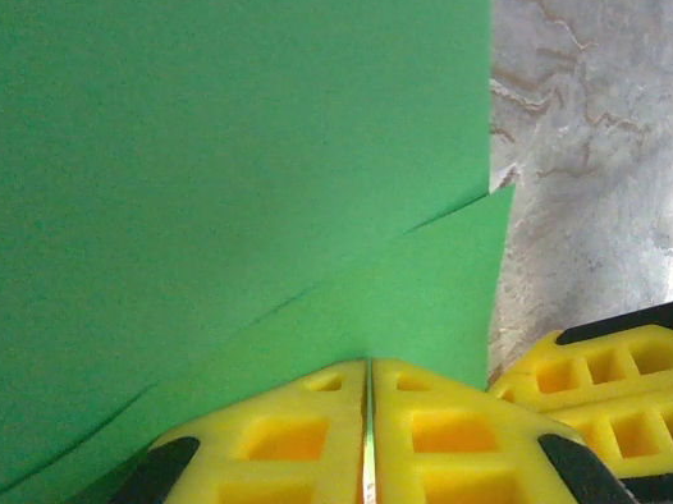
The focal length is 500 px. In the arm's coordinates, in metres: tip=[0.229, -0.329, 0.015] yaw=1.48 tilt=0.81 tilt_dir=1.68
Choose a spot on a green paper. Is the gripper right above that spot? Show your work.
Green paper: at (412, 302)
Where the gripper would land: (355, 380)
Gap right in the picture ≈ 0.013 m
Gap up in the picture ≈ 0.012 m
Picture right, in the arm's axes = (cos(yaw), sin(yaw)) = (cos(1.48), sin(1.48)) = (0.091, 0.996)
Picture up, in the arm's axes = (-sin(yaw), cos(yaw)) = (-0.996, 0.091)
Move = gap right · picture right + gap up · picture up = 0.013 · (0.091, 0.996) + 0.012 · (-0.996, 0.091) = (-0.011, 0.014) m
New position = tip + move = (0.229, -0.329) + (-0.011, 0.014) = (0.218, -0.315) m
Length of the move = √((-0.011)² + 0.014²) = 0.018 m
Lined up (within 0.02 m)? 0.018 < 0.02, so yes
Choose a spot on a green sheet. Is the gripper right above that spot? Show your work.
Green sheet: at (214, 91)
Where the gripper would land: (355, 380)
Gap right in the picture ≈ -0.025 m
Gap up in the picture ≈ 0.056 m
Picture right, in the arm's axes = (cos(yaw), sin(yaw)) = (cos(1.48), sin(1.48)) = (0.091, 0.996)
Picture up, in the arm's axes = (-sin(yaw), cos(yaw)) = (-0.996, 0.091)
Move = gap right · picture right + gap up · picture up = -0.025 · (0.091, 0.996) + 0.056 · (-0.996, 0.091) = (-0.058, -0.020) m
New position = tip + move = (0.229, -0.329) + (-0.058, -0.020) = (0.171, -0.349) m
Length of the move = √((-0.058)² + (-0.020)²) = 0.061 m
Lined up (within 0.02 m)? 0.061 ≥ 0.02, so no
